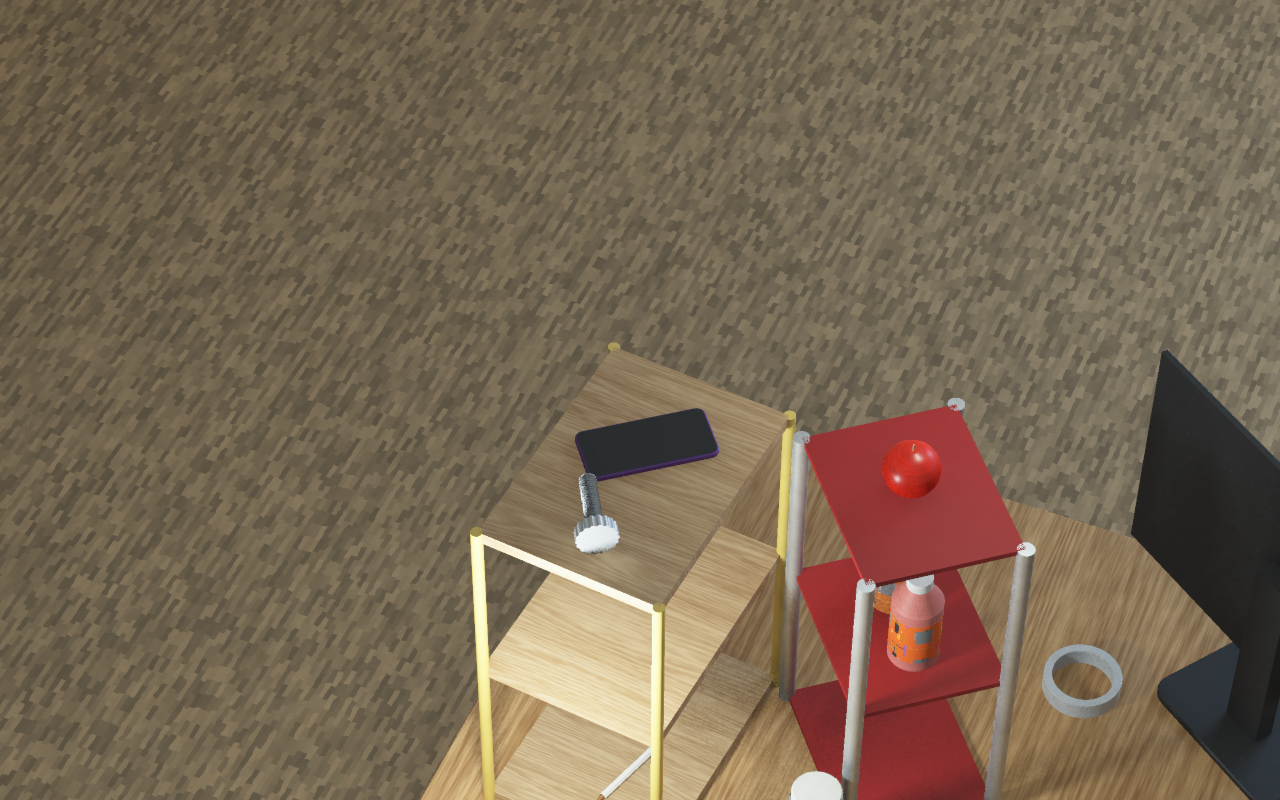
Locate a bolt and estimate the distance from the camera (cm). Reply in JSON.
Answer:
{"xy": [594, 523], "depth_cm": 362.4}

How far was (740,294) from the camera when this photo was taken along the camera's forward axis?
18.885ft

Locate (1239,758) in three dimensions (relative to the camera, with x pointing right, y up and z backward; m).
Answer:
(0.720, -0.431, -4.066)

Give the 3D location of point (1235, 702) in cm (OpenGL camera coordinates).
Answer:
(71.9, -36.5, -408.5)

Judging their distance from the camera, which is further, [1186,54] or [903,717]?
[1186,54]

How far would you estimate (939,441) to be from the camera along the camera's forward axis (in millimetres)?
3791

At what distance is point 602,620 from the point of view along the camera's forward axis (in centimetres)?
389.7

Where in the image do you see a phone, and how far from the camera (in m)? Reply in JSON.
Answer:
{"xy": [647, 444], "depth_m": 3.753}

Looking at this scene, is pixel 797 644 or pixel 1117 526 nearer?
pixel 797 644

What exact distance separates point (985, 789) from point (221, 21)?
276.8cm

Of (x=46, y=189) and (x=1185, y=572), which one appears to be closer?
(x=1185, y=572)

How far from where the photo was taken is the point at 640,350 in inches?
223.09

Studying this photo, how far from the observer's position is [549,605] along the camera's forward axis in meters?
3.91

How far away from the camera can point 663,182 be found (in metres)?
5.94

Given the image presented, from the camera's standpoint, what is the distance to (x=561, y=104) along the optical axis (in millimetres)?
6078

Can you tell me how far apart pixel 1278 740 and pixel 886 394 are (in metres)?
1.61

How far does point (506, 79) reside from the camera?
6.12 metres

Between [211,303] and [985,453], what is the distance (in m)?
1.33

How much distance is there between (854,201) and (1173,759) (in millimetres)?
2011
